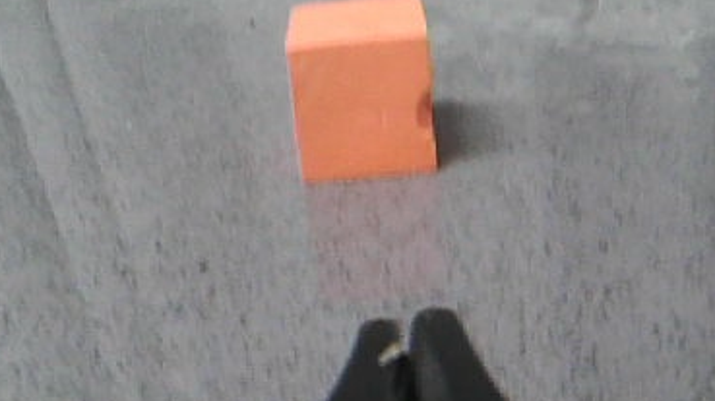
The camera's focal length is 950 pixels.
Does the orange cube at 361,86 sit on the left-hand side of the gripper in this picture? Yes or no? yes
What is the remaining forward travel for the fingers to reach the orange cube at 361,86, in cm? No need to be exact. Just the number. 28
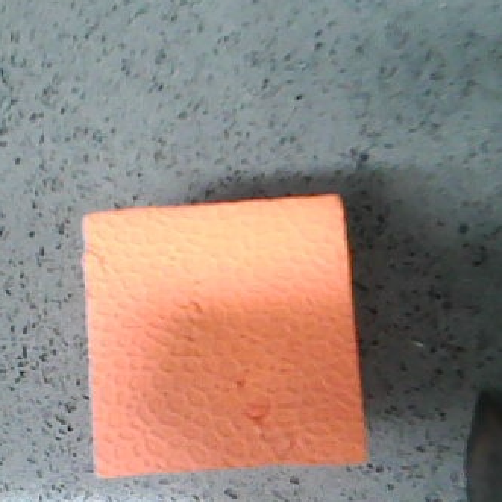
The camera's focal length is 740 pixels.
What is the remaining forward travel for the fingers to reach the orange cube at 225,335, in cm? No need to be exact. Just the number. 5
